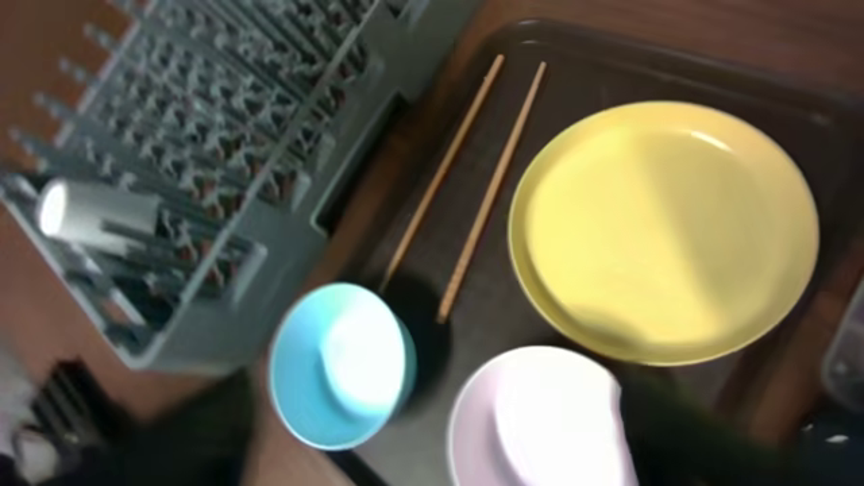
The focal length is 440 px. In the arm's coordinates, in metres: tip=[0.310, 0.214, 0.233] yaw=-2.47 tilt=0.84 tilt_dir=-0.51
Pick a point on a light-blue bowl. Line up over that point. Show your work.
Light-blue bowl: at (343, 355)
Going straight down, the gripper lands at: (561, 397)
Gap right in the picture ≈ -0.179 m
Gap up in the picture ≈ 0.032 m
Picture right, in the arm's axes = (cos(yaw), sin(yaw)) = (cos(-2.47), sin(-2.47)) = (-0.783, -0.622)
Picture up, in the arm's axes = (-sin(yaw), cos(yaw)) = (0.622, -0.783)
Move = gap right * picture right + gap up * picture up = -0.179 * (-0.783, -0.622) + 0.032 * (0.622, -0.783) = (0.160, 0.086) m
Goal = tip + move = (0.310, 0.214) + (0.160, 0.086) = (0.470, 0.300) m
Distance to move = sqrt(0.160^2 + 0.086^2) = 0.182 m
Already lined up (within 0.02 m)? 0.182 >= 0.02, so no
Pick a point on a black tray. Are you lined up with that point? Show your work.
Black tray: at (608, 72)
Going straight down, the gripper lands at: (561, 397)
Gap right in the picture ≈ 0.059 m
Gap up in the picture ≈ 0.251 m
Picture right, in the arm's axes = (cos(yaw), sin(yaw)) = (cos(-2.47), sin(-2.47)) = (-0.783, -0.622)
Picture up, in the arm's axes = (-sin(yaw), cos(yaw)) = (0.622, -0.783)
Move = gap right * picture right + gap up * picture up = 0.059 * (-0.783, -0.622) + 0.251 * (0.622, -0.783) = (0.110, -0.233) m
Goal = tip + move = (0.310, 0.214) + (0.110, -0.233) = (0.420, -0.019) m
Distance to move = sqrt(0.110^2 + (-0.233)^2) = 0.258 m
Lined up (within 0.02 m)? 0.258 >= 0.02, so no
